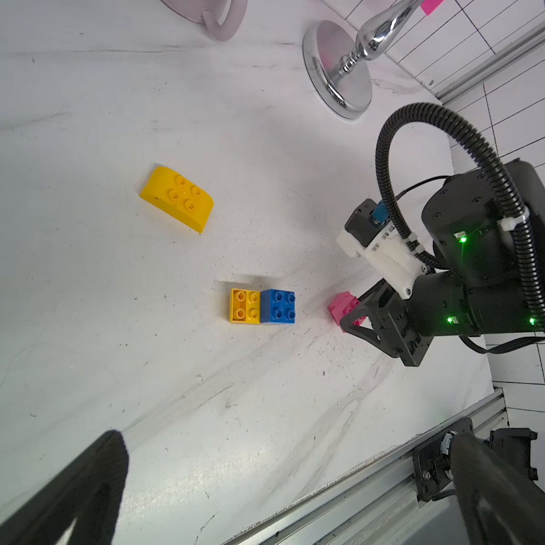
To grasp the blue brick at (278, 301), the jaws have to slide left.
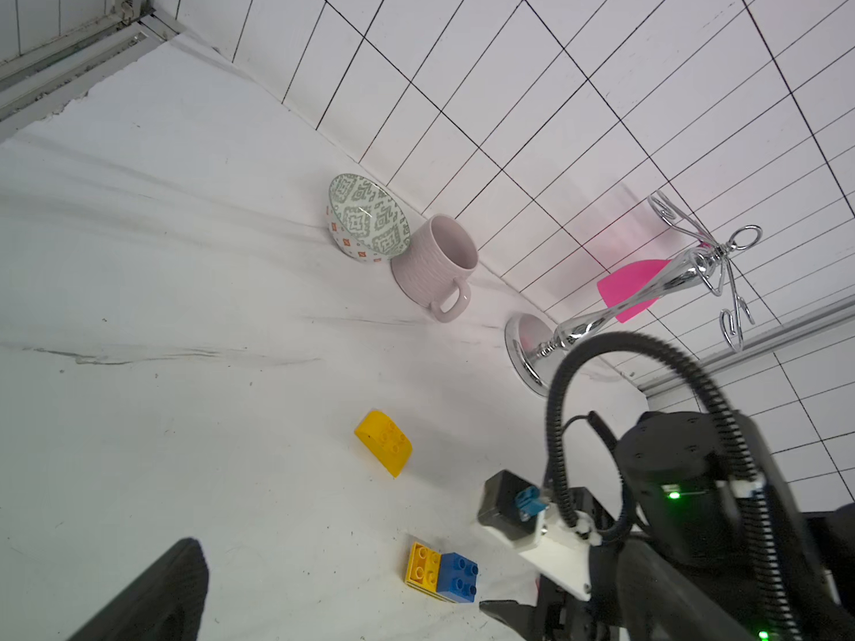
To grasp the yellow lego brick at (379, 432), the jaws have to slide left.
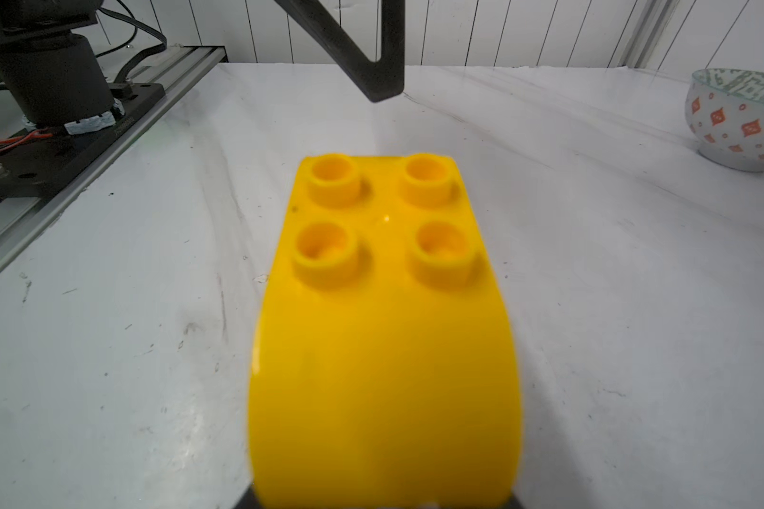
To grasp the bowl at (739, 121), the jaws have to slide right.
